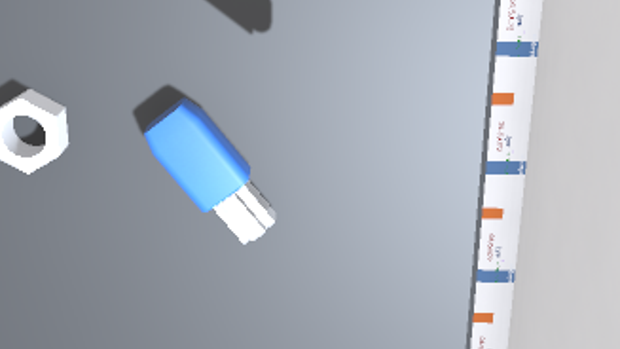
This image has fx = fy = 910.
**Question:** Distance of the nut at <14, 145> from camera < 10 centimetres? Return a boolean.
**Answer:** false

**Question:** Distance of the plug at <209, 169> from camera < 44 centimetres? Return a boolean.
**Answer:** true

**Question:** Distance of the surface at <222, 54> from camera < 20 centimetres? Return a boolean.
**Answer:** false

**Question:** Distance of the surface at <442, 84> from camera < 10 centimetres? Return a boolean.
**Answer:** false

**Question:** Distance of the surface at <323, 63> from camera < 10 centimetres? Return a boolean.
**Answer:** false

**Question:** Distance of the surface at <376, 272> from camera < 38 centimetres? Return a boolean.
**Answer:** true

**Question:** Distance of the surface at <499, 245> from the lens (centimeters)?
**Answer:** It's 119.2 centimetres away.

**Question:** How much distance separates the camera from the surface at <236, 342> (centimeters)?
**Answer:** Roughly 28.4 centimetres.

